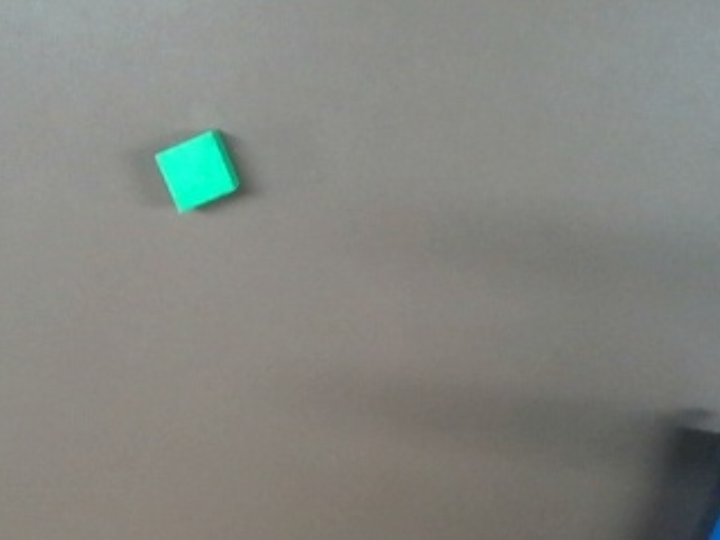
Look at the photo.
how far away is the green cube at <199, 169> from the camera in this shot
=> About 48.2 cm.
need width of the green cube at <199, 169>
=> Just about 3.6 cm.
